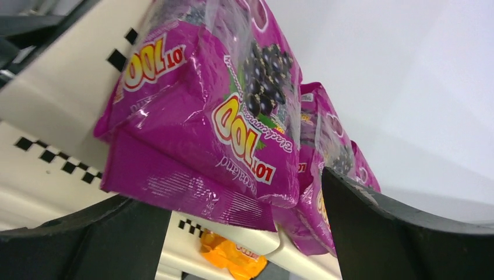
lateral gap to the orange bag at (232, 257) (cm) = left by 3
